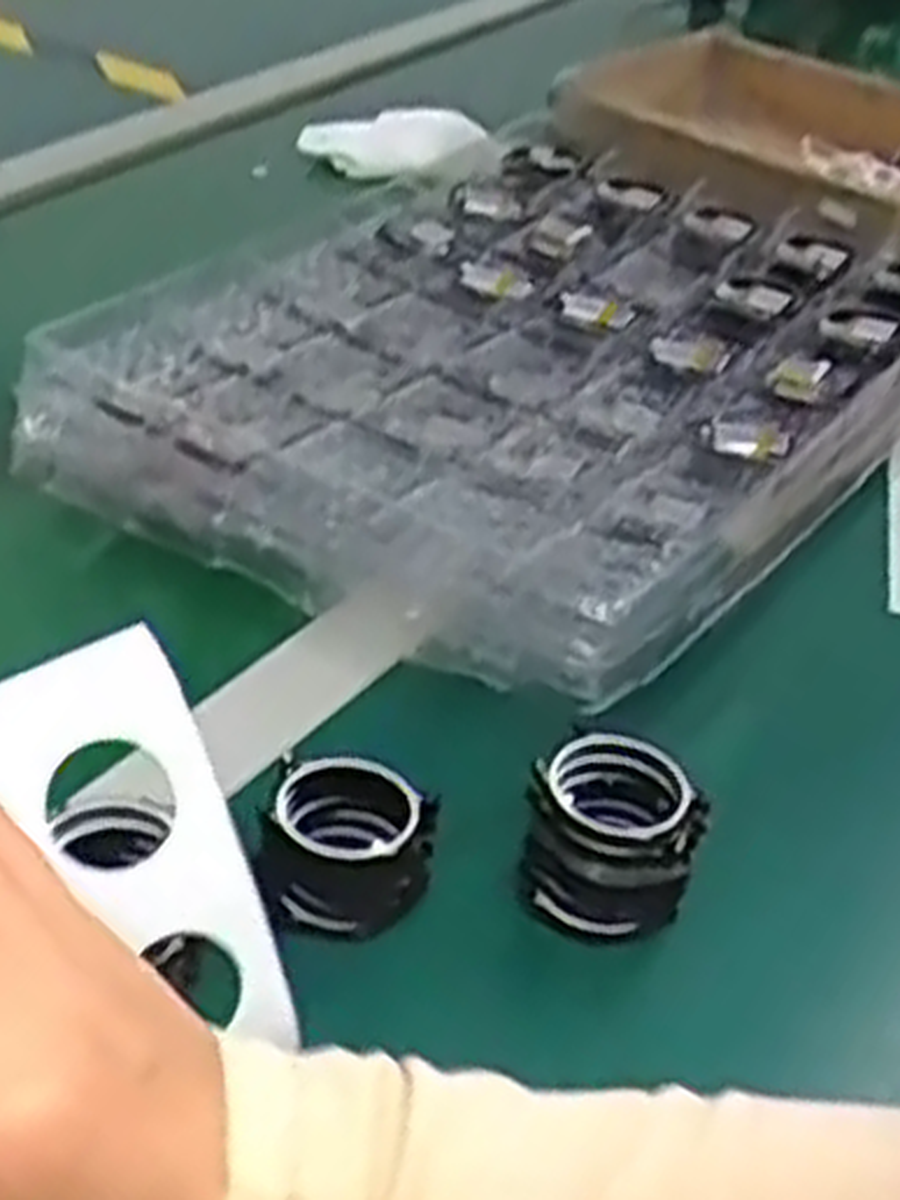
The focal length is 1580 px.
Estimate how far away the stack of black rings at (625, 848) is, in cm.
51.7
